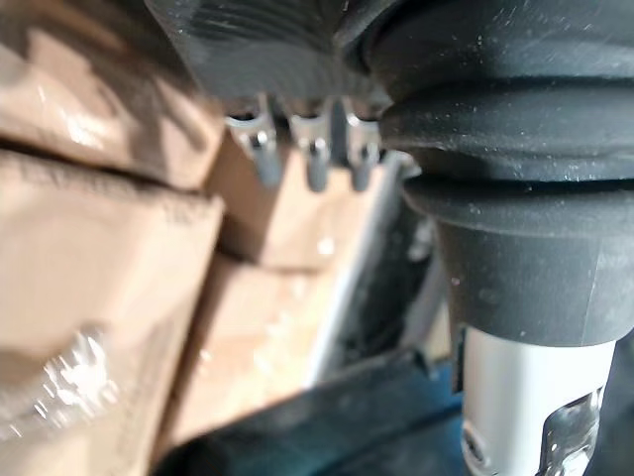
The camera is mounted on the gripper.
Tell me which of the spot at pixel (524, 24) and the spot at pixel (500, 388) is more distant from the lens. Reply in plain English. It would be the spot at pixel (500, 388).
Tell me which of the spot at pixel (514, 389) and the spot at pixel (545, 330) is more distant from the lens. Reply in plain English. It would be the spot at pixel (514, 389).
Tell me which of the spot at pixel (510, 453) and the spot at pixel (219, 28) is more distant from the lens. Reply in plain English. It would be the spot at pixel (510, 453).
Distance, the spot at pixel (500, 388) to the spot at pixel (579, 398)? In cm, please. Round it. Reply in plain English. I'd say 3 cm.
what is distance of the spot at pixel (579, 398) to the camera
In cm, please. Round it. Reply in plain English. Estimated at 11 cm.
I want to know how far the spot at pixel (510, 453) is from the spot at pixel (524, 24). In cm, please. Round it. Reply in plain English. Roughly 15 cm.
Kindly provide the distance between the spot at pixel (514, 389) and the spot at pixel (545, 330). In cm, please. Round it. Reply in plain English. Approximately 7 cm.
